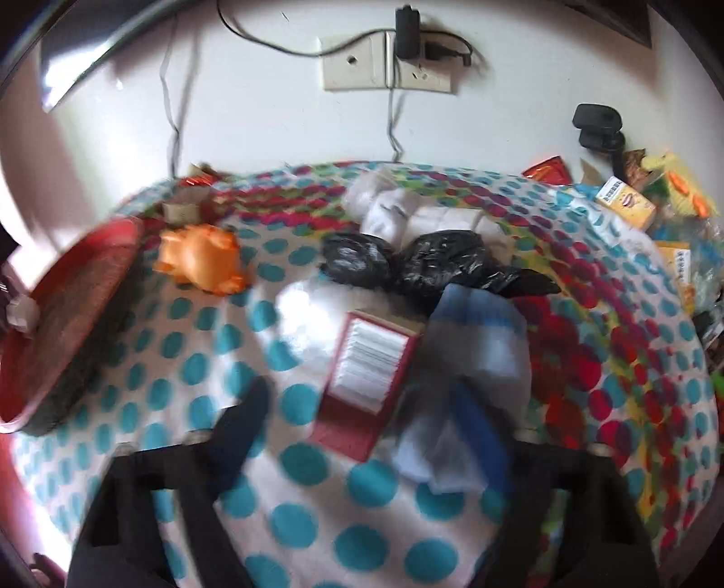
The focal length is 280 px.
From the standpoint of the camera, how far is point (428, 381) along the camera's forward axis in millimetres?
121

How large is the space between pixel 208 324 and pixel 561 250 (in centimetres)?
33.1

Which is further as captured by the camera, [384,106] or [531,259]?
[384,106]

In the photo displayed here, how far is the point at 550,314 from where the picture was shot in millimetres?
174

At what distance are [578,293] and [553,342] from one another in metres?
0.07

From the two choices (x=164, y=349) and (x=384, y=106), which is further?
(x=384, y=106)

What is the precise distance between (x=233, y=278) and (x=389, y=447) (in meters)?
0.16

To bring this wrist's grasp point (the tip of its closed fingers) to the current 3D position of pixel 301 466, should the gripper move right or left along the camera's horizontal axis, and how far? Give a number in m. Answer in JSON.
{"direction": "left", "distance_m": 0.031}

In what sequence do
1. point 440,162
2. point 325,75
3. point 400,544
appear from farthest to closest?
1. point 440,162
2. point 325,75
3. point 400,544

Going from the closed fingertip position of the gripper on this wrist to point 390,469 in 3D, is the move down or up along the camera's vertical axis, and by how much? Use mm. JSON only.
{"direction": "down", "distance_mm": 43}

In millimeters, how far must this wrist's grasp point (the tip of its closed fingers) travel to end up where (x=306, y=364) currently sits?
48

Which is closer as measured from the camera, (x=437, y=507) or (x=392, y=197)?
(x=437, y=507)

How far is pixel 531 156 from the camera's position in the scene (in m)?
0.33

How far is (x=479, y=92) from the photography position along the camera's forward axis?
0.27 meters

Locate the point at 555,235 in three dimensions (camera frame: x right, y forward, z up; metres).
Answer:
(0.214, 0.246, 0.079)

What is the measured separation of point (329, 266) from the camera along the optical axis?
0.546 feet

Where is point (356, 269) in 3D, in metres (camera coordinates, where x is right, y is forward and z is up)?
(-0.002, 0.157, 0.022)

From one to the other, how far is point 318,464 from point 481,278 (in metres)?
0.12

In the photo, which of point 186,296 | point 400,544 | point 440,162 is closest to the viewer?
point 400,544

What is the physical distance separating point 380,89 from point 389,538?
445mm

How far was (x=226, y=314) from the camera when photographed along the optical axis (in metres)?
0.19

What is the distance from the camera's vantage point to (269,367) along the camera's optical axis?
0.530 ft

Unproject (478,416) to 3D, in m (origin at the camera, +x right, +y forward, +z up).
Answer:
(0.039, 0.083, -0.037)

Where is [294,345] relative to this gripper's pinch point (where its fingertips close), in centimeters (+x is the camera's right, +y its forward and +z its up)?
(-4.0, 3.0, 1.4)

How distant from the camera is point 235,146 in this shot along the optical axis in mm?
357

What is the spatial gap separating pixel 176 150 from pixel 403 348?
0.51 metres

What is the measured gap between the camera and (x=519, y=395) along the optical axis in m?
0.11
